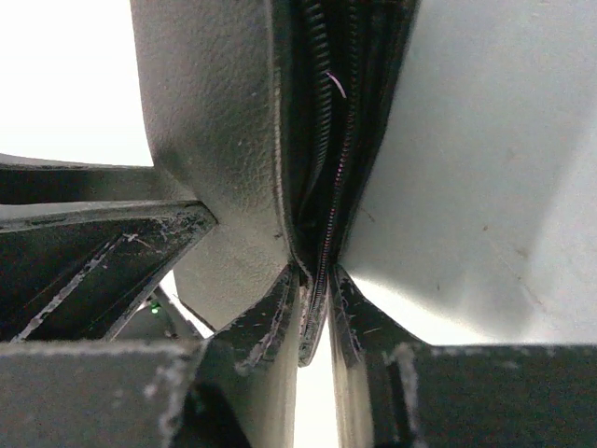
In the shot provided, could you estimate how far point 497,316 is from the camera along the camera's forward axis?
10.0 cm

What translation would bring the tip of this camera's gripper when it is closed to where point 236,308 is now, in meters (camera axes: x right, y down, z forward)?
(-0.037, 0.024, 0.049)

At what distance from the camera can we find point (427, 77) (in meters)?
0.091

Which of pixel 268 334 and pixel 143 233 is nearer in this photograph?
pixel 268 334

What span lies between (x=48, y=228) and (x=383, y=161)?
0.351 feet

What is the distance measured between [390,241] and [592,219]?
57mm

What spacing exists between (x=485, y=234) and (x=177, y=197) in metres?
0.132

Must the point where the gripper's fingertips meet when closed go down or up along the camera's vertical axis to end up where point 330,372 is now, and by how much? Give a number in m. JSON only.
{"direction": "down", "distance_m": 0.055}

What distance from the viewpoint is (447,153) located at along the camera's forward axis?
0.308 ft

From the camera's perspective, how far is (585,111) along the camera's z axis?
67mm

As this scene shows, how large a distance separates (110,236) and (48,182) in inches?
2.06

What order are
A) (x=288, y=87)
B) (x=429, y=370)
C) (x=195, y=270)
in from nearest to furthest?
(x=429, y=370) < (x=288, y=87) < (x=195, y=270)

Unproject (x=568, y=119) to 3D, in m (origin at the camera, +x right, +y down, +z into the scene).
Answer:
(0.049, -0.019, 0.070)

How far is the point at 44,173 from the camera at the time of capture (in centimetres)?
16.9

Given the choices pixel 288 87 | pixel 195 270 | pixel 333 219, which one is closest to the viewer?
pixel 288 87

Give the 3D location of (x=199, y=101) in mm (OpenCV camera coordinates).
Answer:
(-34, -42, 139)

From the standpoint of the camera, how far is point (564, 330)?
0.086 meters

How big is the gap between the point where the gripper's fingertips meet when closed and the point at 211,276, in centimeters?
7.1

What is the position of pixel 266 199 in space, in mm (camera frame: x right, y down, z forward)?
(-11, -8, 138)

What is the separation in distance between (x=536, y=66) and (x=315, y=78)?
5.5 centimetres

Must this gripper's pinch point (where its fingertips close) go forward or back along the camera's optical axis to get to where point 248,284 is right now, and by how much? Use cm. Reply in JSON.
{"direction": "forward", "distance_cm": 2.8}

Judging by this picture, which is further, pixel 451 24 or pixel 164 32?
pixel 164 32

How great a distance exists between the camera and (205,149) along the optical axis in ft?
0.489

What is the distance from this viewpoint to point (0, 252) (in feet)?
0.414

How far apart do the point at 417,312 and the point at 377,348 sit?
0.058 meters

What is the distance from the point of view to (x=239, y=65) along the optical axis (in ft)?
0.387
